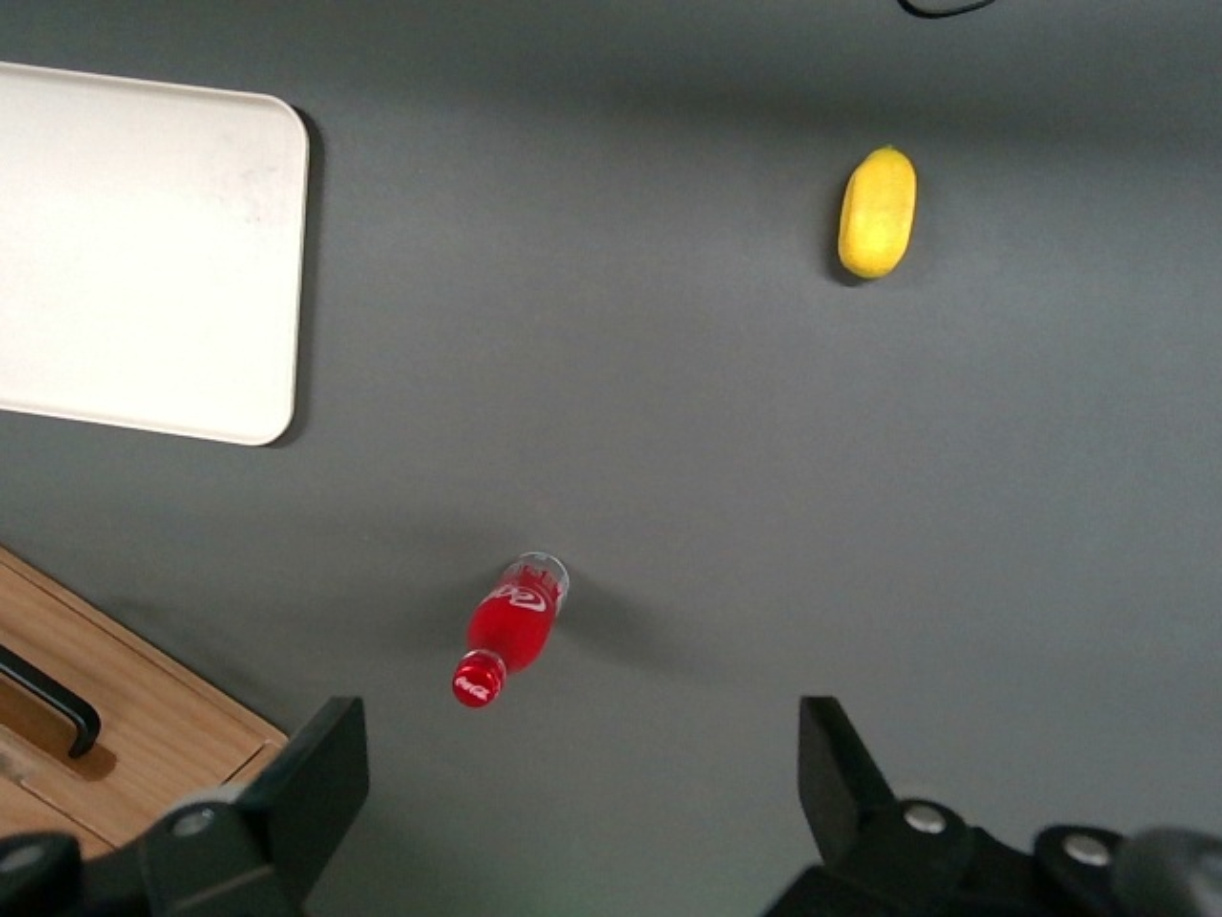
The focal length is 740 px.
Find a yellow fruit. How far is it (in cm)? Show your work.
Position in the image: (875, 209)
Opposite edges: (865, 280), (887, 148)
Span in the image = √((887 - 865)² + (280 - 148)²) = 134 px
Actual span ≈ 9.0 cm
Depth = focal length · actual span / span in the image = 740 · 9.0 / 134 = 49.7 cm
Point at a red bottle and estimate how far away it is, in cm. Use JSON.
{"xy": [512, 625], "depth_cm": 47.7}
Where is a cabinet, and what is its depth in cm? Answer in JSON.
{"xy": [134, 755], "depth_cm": 53.8}
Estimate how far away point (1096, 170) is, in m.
0.536
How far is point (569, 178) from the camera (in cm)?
55.8
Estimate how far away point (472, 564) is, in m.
0.613
